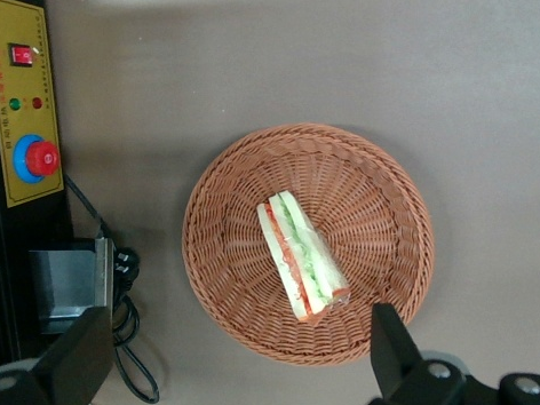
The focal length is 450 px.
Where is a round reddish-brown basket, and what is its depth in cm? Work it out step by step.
Position in the image: (357, 195)
Opposite edges: (210, 314), (404, 171)
Size in pixels = √((404 − 210)² + (314 − 171)²) = 241 px
True size ≈ 28.8 cm
Depth = focal length × true size / size in pixels = 450 × 28.8 / 241 = 53.8 cm
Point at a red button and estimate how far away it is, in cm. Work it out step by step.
Position in the image: (41, 156)
Opposite edges: (42, 141), (42, 175)
Size in pixels = 175 − 141 = 34 px
True size ≈ 4.1 cm
Depth = focal length × true size / size in pixels = 450 × 4.1 / 34 = 54.3 cm
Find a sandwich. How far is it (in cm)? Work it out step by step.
Position in the image: (314, 280)
Opposite edges: (276, 269), (324, 242)
Size in pixels = √((324 − 276)² + (269 − 242)²) = 55 px
True size ≈ 6.1 cm
Depth = focal length × true size / size in pixels = 450 × 6.1 / 55 = 49.9 cm
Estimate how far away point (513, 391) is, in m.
0.096
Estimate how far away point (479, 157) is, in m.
0.515
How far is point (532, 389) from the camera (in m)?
0.095
